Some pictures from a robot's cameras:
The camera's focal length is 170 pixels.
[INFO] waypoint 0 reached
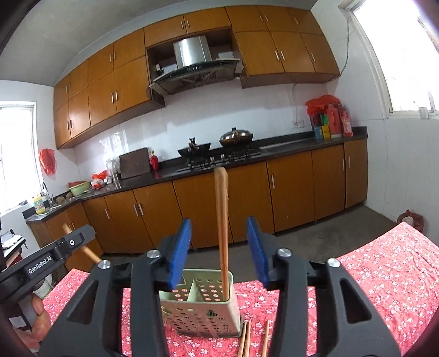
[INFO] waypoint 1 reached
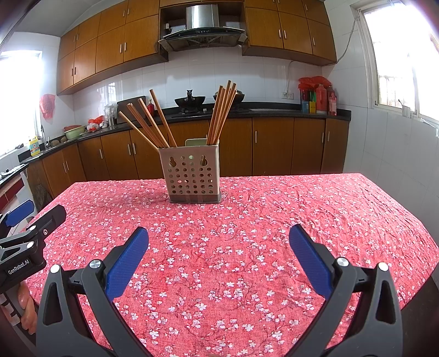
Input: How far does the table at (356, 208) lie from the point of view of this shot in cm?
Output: 31
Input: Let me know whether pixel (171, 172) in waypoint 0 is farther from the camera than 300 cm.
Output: No.
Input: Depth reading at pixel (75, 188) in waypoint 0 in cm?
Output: 151
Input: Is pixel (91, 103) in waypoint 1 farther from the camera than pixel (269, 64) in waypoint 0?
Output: Yes.
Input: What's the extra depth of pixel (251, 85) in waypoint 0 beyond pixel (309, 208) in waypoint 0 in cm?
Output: 24
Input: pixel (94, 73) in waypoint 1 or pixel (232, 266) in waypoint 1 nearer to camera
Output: pixel (232, 266) in waypoint 1
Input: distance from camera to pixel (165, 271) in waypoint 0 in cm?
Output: 7
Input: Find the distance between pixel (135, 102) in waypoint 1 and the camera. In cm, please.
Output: 168
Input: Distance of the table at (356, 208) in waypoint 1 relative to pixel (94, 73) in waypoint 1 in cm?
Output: 231
